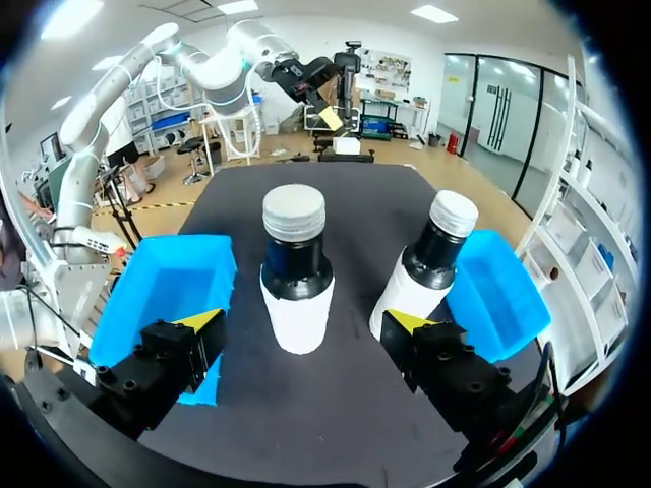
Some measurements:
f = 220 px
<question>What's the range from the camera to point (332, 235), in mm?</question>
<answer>411</answer>
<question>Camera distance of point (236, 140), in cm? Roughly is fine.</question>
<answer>292</answer>
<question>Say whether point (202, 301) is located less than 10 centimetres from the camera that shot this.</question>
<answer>no</answer>
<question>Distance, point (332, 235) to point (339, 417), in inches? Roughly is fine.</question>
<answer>12</answer>
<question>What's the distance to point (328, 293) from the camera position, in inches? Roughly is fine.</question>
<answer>7</answer>
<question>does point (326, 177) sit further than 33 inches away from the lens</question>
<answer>no</answer>
